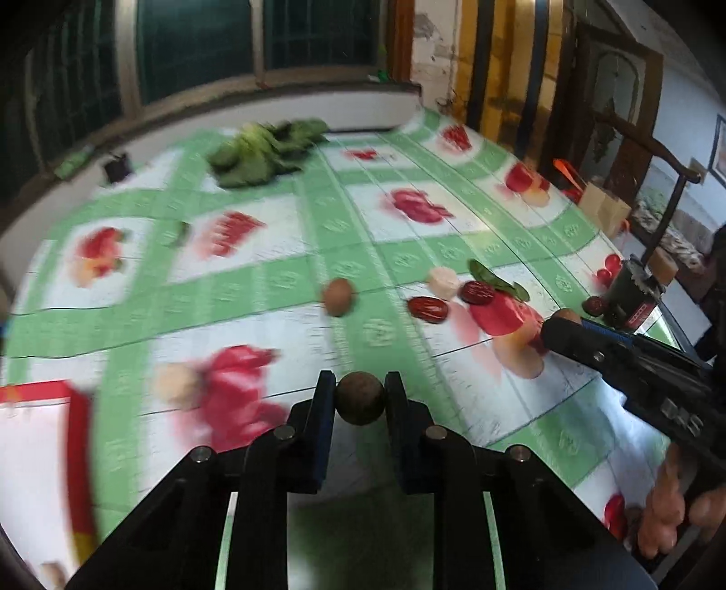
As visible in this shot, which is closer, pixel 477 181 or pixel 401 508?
pixel 401 508

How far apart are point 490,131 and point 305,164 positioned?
1.14 meters

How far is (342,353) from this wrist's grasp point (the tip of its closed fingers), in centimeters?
4.5

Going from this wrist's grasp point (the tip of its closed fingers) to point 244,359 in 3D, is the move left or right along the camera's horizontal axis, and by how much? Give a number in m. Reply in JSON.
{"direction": "left", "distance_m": 0.074}

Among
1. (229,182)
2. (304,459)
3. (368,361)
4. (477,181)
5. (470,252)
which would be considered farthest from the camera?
(477,181)

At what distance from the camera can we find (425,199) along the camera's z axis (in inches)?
12.41

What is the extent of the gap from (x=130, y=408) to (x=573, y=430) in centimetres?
29.8

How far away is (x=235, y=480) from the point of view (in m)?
0.06

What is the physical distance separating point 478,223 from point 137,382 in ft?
1.16

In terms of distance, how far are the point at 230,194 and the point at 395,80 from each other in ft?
3.86

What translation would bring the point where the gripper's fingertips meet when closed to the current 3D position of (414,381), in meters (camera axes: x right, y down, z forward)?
(0.033, 0.009, 0.031)

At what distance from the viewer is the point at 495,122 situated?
3.255 ft

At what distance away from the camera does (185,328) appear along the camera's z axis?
0.18 meters

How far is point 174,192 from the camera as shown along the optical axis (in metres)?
0.30

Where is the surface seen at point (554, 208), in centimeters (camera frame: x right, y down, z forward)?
(26.1, -13.3, 29.2)

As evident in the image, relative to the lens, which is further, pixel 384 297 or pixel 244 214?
pixel 244 214

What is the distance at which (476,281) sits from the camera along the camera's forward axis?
20.2 cm

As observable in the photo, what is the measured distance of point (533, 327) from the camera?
188 millimetres

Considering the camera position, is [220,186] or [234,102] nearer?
[220,186]

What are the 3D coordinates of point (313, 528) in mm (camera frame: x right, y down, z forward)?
(-23, 107, 103)

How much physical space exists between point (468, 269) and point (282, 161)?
306 mm

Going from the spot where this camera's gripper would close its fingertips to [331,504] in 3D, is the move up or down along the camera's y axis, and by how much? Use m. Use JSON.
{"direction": "down", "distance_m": 0.062}

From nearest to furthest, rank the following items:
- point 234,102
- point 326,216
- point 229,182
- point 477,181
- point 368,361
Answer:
point 368,361, point 326,216, point 229,182, point 477,181, point 234,102

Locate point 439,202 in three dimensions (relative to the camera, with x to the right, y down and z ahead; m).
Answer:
(0.096, -0.128, 0.314)

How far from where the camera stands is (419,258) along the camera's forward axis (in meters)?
0.24

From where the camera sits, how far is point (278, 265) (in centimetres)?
22.7

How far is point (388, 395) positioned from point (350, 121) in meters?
1.32
